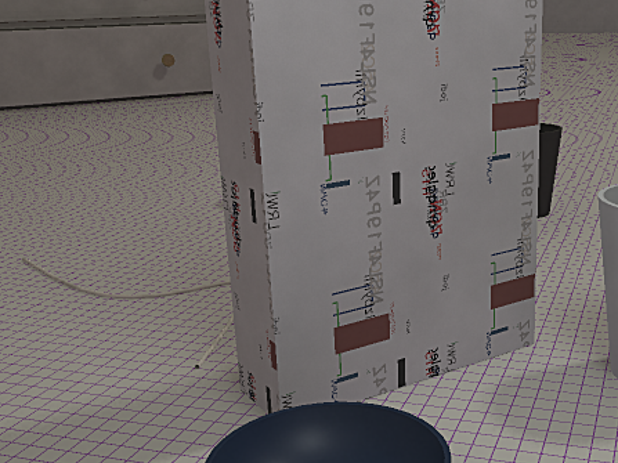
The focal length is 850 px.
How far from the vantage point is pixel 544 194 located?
2.785 ft

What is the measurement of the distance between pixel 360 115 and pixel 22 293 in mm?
390

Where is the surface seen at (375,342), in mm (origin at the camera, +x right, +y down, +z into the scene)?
(39, 64, 493)

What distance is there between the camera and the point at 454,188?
0.496 metres

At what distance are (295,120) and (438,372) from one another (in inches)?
7.39

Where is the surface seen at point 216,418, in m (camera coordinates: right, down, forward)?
(-0.052, 0.106, 0.492)

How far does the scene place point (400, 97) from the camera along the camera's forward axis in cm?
46.4

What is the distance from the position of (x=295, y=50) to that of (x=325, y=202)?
3.18 inches

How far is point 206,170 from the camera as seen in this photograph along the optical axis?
3.845ft

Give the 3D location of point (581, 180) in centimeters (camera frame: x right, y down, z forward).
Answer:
(33.1, -6.3, 101.0)

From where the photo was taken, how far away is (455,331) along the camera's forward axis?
521 millimetres

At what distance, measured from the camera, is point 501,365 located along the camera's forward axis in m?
0.530

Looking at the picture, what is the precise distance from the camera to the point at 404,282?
19.42 inches

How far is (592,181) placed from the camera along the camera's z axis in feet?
3.282

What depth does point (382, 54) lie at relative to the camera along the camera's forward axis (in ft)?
1.487
